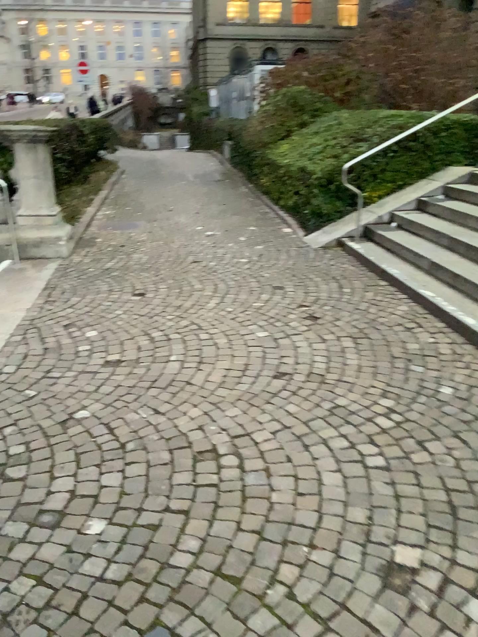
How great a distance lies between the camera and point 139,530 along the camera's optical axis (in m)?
2.10

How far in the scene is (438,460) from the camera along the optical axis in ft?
8.23

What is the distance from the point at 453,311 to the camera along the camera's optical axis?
4125 mm

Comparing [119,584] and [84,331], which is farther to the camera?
[84,331]

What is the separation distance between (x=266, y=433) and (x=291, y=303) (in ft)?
6.64

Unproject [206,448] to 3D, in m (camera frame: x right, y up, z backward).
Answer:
(-0.16, -0.68, -2.62)

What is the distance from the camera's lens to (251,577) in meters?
1.86

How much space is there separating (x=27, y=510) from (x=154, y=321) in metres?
2.21

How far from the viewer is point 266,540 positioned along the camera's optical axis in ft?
6.66

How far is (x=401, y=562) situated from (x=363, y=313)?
266 cm

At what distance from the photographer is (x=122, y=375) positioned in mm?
3400

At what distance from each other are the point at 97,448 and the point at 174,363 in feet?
3.29

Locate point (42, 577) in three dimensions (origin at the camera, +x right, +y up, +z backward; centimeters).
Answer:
(-71, -96, -191)

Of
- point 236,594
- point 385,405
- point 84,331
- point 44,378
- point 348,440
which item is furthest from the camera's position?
point 84,331

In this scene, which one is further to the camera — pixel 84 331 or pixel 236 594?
pixel 84 331

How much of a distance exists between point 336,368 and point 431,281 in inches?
70.4

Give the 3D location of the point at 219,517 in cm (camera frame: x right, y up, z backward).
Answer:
(-8, -84, -215)

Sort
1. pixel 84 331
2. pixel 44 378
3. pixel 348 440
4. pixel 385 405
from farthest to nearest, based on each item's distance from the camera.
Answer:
pixel 84 331 → pixel 44 378 → pixel 385 405 → pixel 348 440

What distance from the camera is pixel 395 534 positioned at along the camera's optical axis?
6.72 ft

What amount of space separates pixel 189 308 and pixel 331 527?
2.74 meters

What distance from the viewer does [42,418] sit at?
293cm

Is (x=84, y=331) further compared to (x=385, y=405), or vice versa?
(x=84, y=331)

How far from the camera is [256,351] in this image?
372 cm
